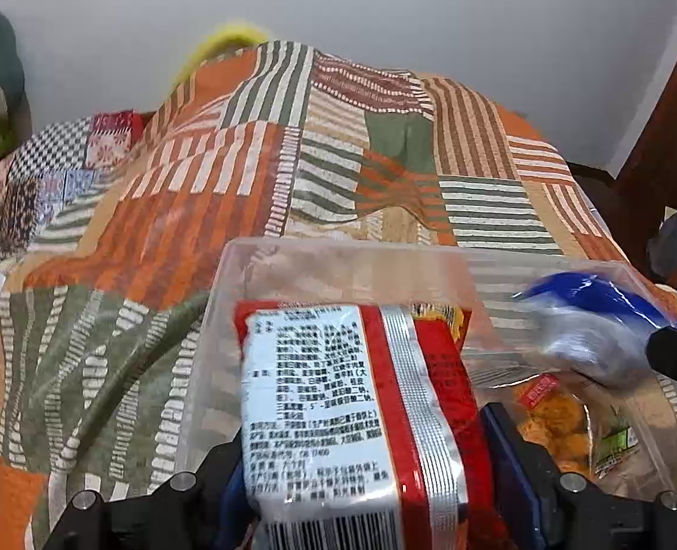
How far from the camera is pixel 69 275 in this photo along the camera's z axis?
0.201 metres

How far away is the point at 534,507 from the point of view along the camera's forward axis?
5.9 cm

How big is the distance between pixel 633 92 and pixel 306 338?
2.305 metres

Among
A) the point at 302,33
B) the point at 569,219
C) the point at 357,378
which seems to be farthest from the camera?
the point at 302,33

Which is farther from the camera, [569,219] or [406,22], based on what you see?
[406,22]

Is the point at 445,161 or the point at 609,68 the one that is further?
the point at 609,68

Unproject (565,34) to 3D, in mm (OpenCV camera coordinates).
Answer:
(956, -1133, 1151)

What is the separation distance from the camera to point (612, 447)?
0.124 m

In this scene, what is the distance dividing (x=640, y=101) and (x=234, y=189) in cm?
228.3

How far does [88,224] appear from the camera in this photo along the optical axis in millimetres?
323

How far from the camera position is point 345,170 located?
1.325 ft

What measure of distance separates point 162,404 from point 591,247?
1.492ft

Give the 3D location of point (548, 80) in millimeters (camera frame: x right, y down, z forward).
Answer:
(943, -956, 1350)

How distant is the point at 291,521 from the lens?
0.065 metres

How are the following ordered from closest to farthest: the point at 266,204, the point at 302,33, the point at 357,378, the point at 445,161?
1. the point at 357,378
2. the point at 266,204
3. the point at 445,161
4. the point at 302,33

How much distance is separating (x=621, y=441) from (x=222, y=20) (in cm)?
143.4

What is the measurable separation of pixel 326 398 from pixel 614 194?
2.399 metres

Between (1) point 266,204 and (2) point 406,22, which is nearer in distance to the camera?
(1) point 266,204

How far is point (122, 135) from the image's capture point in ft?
2.163

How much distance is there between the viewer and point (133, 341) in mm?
178

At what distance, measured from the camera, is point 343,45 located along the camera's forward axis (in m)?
1.185

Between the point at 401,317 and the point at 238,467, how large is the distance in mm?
65

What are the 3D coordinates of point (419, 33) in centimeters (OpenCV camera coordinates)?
(28.0, -94.9, 117.3)
